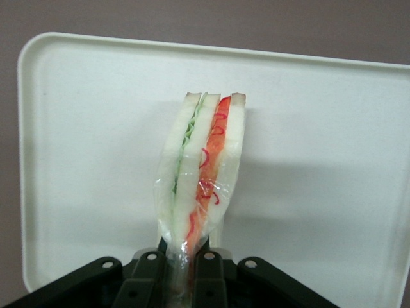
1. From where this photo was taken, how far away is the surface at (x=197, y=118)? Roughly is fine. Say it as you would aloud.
Sixteen centimetres.
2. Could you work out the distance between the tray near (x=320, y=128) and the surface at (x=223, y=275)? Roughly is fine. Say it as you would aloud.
Eighteen centimetres.
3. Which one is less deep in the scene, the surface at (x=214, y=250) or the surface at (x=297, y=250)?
The surface at (x=214, y=250).
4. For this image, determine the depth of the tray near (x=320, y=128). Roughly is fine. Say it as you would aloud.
Twenty-three centimetres.
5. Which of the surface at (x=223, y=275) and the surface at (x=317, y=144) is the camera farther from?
The surface at (x=317, y=144).
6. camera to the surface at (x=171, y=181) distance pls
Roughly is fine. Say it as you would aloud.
Fourteen centimetres.
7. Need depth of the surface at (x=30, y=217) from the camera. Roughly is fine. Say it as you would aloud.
Twenty-five centimetres.
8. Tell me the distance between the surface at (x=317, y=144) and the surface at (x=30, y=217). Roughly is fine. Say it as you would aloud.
Twenty-nine centimetres.
